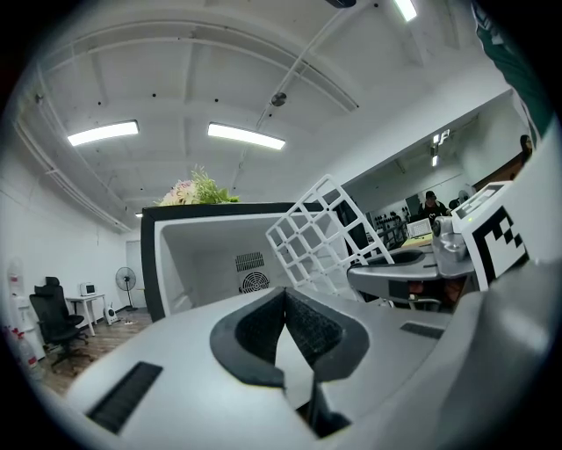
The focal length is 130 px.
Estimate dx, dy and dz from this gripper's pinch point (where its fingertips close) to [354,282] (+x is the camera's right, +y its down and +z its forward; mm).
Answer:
(80, 18, 28)

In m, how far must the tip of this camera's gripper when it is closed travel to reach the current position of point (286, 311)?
0.024

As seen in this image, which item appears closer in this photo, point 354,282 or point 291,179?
point 354,282

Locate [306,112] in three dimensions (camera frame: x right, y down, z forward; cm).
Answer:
(52.3, -227.1, 224.8)

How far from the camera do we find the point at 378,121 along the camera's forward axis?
1754mm

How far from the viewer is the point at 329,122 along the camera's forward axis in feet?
8.339

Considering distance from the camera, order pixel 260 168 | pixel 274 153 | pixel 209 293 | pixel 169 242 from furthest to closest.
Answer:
pixel 260 168, pixel 274 153, pixel 209 293, pixel 169 242

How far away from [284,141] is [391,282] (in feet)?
7.786

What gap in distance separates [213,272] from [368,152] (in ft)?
9.681

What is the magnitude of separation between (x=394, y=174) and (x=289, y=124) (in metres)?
4.125

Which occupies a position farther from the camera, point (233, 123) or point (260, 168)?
point (260, 168)

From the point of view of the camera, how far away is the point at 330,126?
100.58 inches

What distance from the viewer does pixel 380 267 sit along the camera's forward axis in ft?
0.374

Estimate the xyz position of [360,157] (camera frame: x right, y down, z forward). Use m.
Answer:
(1.576, -1.290, 2.235)

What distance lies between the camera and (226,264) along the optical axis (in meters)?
0.355

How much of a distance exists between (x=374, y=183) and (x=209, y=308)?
587.7 cm

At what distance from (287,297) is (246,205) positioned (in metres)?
0.162

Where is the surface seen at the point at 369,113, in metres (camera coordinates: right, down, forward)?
(1.697, -2.094, 1.822)

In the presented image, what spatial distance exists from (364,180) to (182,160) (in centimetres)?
598.6

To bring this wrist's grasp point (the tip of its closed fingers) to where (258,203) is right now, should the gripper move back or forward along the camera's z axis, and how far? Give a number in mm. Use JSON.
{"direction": "forward", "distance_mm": 121}

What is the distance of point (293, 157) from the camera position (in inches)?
135.47

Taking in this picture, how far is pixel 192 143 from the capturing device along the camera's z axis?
234.3 centimetres

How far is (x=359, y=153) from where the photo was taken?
2.224m

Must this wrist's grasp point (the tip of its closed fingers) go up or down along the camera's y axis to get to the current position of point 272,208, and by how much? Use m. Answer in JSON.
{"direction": "up", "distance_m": 0.079}

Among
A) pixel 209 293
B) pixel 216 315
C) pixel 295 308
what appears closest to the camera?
pixel 216 315

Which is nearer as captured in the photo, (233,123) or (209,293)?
(209,293)

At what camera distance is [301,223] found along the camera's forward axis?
0.311m
